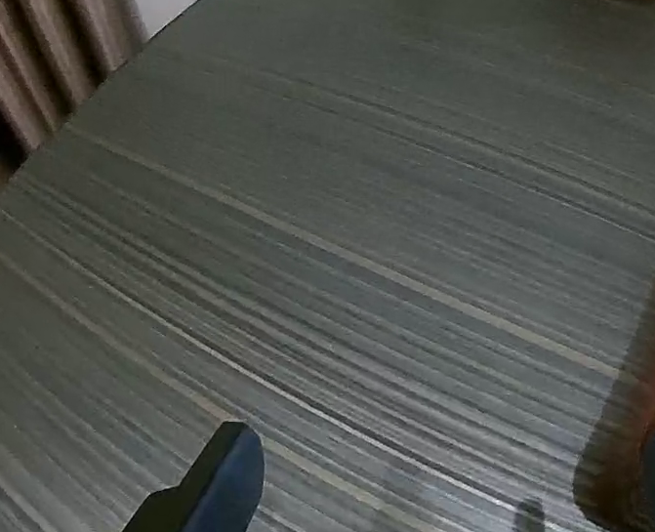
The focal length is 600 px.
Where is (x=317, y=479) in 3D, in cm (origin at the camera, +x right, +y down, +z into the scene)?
(-0.5, 7.0, 19.0)

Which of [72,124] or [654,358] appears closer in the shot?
[654,358]

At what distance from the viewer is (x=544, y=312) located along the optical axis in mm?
210

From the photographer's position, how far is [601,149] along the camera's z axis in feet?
0.82

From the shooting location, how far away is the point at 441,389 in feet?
0.66

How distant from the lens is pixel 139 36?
3.056 ft

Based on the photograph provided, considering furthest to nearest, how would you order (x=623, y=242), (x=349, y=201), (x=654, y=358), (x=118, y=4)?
(x=118, y=4), (x=349, y=201), (x=623, y=242), (x=654, y=358)

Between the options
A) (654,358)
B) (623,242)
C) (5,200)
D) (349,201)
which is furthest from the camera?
(5,200)

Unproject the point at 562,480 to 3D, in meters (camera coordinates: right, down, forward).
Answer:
(0.074, 0.071, 0.176)

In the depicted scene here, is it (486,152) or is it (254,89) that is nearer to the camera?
(486,152)

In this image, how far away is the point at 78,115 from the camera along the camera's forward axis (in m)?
0.31

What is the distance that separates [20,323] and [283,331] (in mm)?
122

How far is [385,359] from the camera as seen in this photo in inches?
8.28

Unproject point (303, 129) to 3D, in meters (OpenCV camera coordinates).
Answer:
(-0.013, -0.064, 0.278)

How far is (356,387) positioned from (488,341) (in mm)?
50

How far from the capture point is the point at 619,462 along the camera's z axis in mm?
176

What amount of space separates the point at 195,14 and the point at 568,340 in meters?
0.29

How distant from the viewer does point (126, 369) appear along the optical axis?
0.22m

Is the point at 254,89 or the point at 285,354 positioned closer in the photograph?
the point at 285,354

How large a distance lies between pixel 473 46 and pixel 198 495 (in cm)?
27.7

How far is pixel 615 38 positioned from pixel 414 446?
0.825 ft

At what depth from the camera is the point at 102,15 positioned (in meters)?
0.84

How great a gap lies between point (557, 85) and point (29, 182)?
27.6 cm
